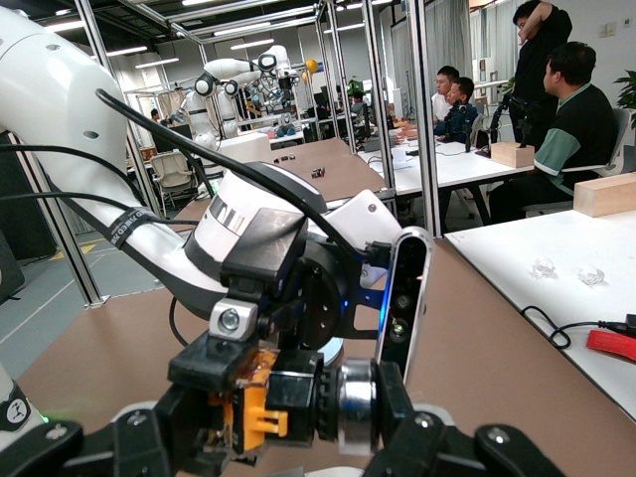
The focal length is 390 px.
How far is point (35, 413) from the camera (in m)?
0.674
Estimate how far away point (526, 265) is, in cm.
98.9
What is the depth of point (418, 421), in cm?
11.0
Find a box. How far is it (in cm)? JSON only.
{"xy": [603, 196], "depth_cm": 116.6}
